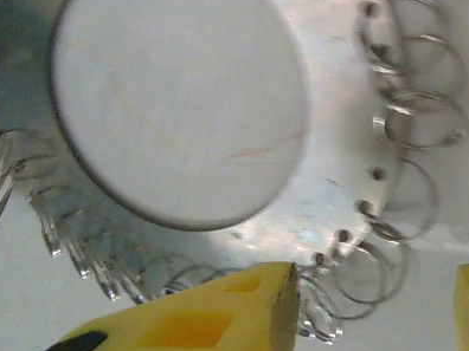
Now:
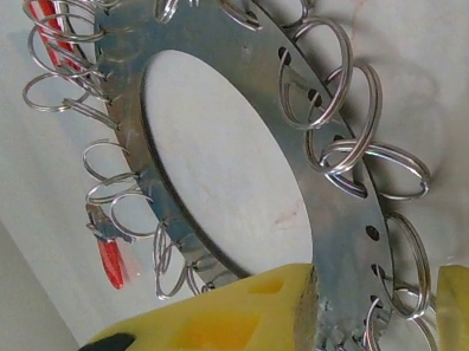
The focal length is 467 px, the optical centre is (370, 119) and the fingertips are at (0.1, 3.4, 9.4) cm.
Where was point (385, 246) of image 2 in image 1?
[388, 186]
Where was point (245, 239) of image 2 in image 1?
[163, 170]
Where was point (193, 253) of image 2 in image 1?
[43, 180]
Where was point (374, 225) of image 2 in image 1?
[385, 167]
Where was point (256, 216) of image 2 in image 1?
[201, 147]
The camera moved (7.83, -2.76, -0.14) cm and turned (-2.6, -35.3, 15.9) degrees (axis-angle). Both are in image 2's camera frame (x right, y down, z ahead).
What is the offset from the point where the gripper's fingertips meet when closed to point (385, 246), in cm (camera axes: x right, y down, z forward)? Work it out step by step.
Same point in image 1: (388, 186)
Lens distortion: small
With the camera's turn undone = (388, 186) rotated by (2.6, 35.3, -15.9) degrees = (745, 122)
Parallax in x = 745 - 385 = 360 px
Pixels from centre = 745 - 370 = 375 px
Depth = (focal length × move right - pixels from centre × move ahead) / parallax = (467 × 7.83 - 375 × (-0.14)) / 360 = (3656.61 - (-52.5)) / 360 = 3709.11 / 360 = 10.3 cm
Right of the camera = (x - centre x) × depth / focal length = (385 - 370) × 10.3 / 467 = 0.3 cm
Down from the camera = (y - centre y) × depth / focal length = (246 - 119) × 10.3 / 467 = 2.8 cm
From the fingertips = (right, down, depth) - fingertips = (0.3, 2.8, 10.3) - (0.1, 3.4, 9.4) = (0.2, -0.6, 0.9) cm
Would the fingertips close on that exact spot? maybe
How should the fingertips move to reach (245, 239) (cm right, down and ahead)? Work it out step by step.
Same point in image 1: (163, 170)
Lens distortion: small
With the camera's turn undone = (163, 170) rotated by (2.6, 35.3, -15.9) degrees = (478, 158)
Parallax in x = 478 - 245 = 233 px
Pixels from centre = 478 - 370 = 108 px
Depth = (focal length × move right - pixels from centre × move ahead) / parallax = (467 × 7.83 - 108 × (-0.14)) / 233 = (3656.61 - (-15.12)) / 233 = 3671.73 / 233 = 15.8 cm
Right of the camera = (x - centre x) × depth / focal length = (245 - 370) × 15.8 / 467 = -4.2 cm
Down from the camera = (y - centre y) × depth / focal length = (239 - 119) × 15.8 / 467 = 4.1 cm
From the fingertips = (right, down, depth) - fingertips = (-4.2, 4.1, 15.8) - (0.1, 3.4, 9.4) = (-4.3, 0.7, 6.4) cm
Would the fingertips close on that exact spot? no
